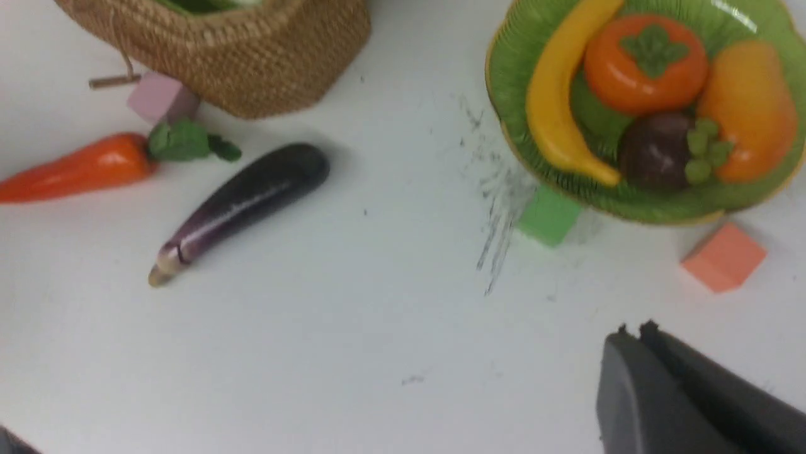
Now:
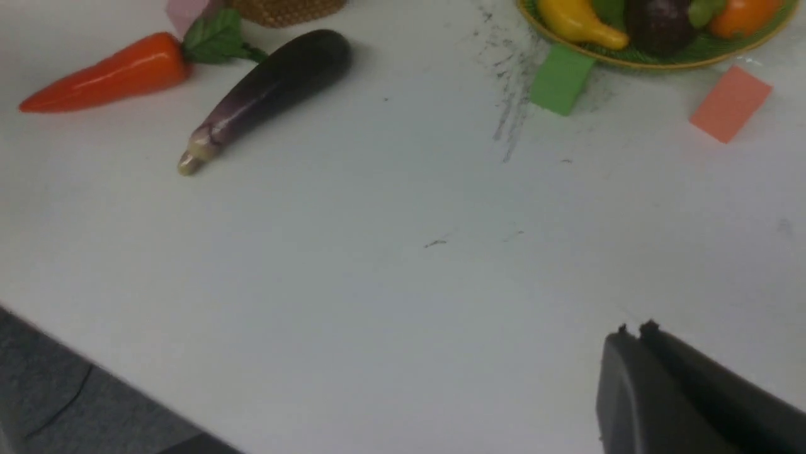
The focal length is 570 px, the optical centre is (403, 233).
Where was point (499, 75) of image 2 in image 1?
[484, 195]
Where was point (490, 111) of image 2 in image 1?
[471, 237]
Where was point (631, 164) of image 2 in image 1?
[610, 312]
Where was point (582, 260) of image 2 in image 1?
[549, 418]
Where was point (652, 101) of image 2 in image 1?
[640, 238]
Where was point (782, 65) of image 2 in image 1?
[782, 207]
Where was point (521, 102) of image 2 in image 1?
[506, 227]
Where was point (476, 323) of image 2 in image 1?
out of view
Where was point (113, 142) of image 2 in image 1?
[75, 244]
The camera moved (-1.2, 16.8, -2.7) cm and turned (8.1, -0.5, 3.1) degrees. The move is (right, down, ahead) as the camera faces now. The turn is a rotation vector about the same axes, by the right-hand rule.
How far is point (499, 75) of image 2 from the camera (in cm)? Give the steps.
In image 1: (484, 195)
Lens distortion: small
Corrected for the turn = (484, 195) rotated by (-8.1, 0.5, -3.1) degrees = (489, 271)
Shift in y = 271 − 75 = 196 px
Pixels from centre = 271 − 233 = 38 px
Depth = (focal length × move down − pixels from centre × move ahead) ÷ shift = (570 × 16.8 − 38 × (-2.7)) ÷ 196 = (9576 − (-102.6)) ÷ 196 = 9678.6 ÷ 196 = 49.4 cm
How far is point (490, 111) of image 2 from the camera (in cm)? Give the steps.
In image 1: (471, 237)
Lens distortion: small
Corrected for the turn = (471, 237) rotated by (-8.1, 0.5, -3.1) degrees = (479, 314)
Shift in y = 314 − 111 = 203 px
Pixels from centre = 314 − 233 = 81 px
Depth = (focal length × move down − pixels from centre × move ahead) ÷ shift = (570 × 16.8 − 81 × (-2.7)) ÷ 203 = (9576 − (-218.7)) ÷ 203 = 9794.7 ÷ 203 = 48.2 cm
